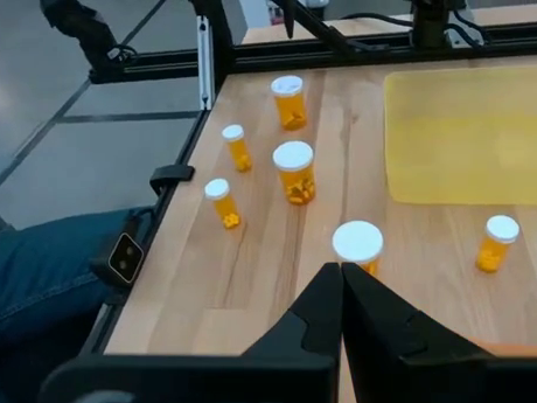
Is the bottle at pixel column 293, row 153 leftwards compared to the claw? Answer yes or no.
Yes.
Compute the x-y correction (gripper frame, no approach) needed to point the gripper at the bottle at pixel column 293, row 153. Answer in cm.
Move 2.0 centimetres to the left and 3.3 centimetres down.
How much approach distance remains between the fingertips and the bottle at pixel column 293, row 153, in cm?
32.7 centimetres in the pointing direction.
